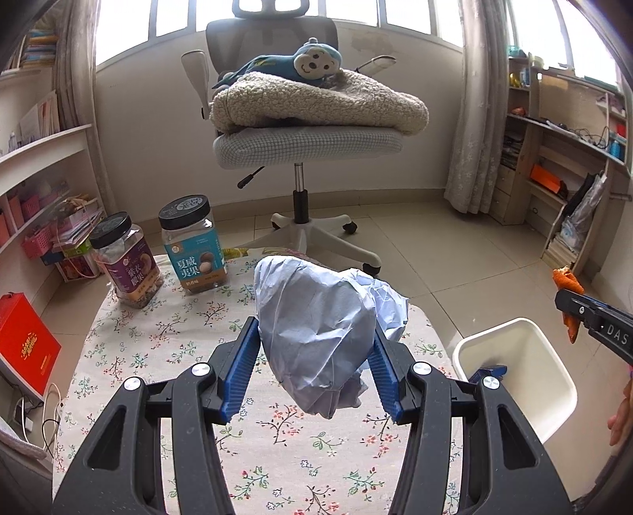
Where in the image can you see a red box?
(25, 340)

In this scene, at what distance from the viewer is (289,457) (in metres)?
0.204

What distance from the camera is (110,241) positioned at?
310 mm

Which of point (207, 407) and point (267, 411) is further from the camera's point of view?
point (267, 411)

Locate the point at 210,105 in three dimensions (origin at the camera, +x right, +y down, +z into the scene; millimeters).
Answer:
(-339, -525, 644)

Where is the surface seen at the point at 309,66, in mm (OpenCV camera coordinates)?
(-5, -450, 429)

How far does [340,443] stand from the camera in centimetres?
21.7

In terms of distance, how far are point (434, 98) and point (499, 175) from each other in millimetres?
622

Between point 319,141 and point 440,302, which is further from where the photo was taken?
point 440,302

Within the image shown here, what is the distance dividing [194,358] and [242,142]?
0.396 metres

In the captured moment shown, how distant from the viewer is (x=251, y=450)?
0.210 meters

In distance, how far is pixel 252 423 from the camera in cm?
23.9

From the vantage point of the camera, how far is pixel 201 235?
368mm

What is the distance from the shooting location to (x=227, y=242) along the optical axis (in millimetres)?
1094

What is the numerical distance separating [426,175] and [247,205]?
3.616 ft

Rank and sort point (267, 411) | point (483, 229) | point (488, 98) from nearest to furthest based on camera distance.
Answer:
point (267, 411)
point (488, 98)
point (483, 229)

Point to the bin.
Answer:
[561, 381]

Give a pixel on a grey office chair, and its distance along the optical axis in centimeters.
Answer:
(305, 139), 44.2 centimeters

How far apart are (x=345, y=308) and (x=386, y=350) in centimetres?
2.4

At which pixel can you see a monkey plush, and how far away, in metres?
(292, 63), 0.449 metres

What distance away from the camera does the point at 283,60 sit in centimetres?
45.3

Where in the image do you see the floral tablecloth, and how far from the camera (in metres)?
[157, 340], 0.333 metres
